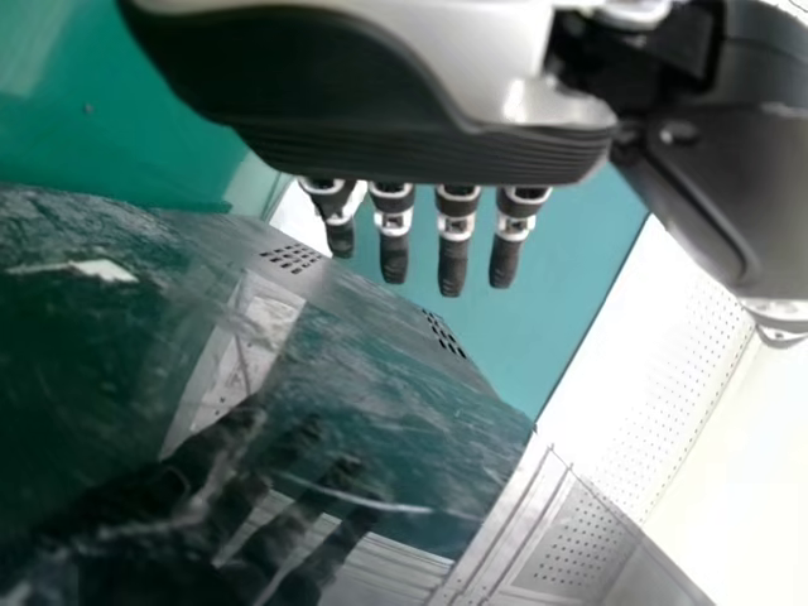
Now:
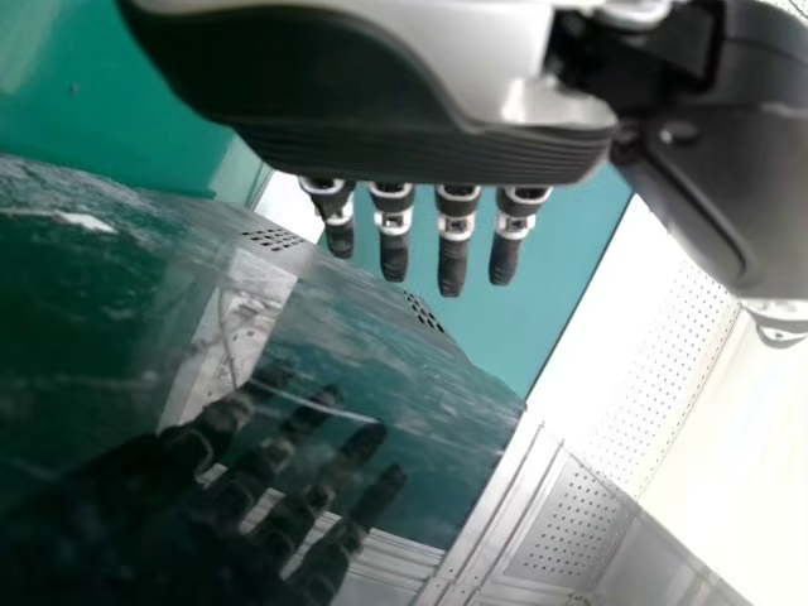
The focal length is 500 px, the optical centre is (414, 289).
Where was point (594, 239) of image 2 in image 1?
[612, 251]
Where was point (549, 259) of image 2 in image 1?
[567, 271]
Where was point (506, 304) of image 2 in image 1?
[523, 317]
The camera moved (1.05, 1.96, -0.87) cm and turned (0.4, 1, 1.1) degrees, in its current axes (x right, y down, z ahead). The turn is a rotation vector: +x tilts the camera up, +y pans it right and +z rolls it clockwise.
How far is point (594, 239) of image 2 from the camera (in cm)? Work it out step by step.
Same point in image 1: (612, 251)
Lens distortion: too large to triangulate
Estimated depth ≈ 74.1 cm
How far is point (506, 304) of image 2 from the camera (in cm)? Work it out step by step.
Same point in image 1: (523, 317)
Lens distortion: small
Without the rotation = (523, 317) rotated by (-0.4, -1, -1.1) degrees = (514, 318)
Parallax in y = 318 - 304 = 14 px
Pixels from centre = 318 - 289 = 29 px
Depth = (focal length * move down - pixels from centre * move ahead) / parallax = (500 * 1.96 - 29 * (-0.87)) / 14 = (980 - (-25.23)) / 14 = 1005.23 / 14 = 71.8 cm
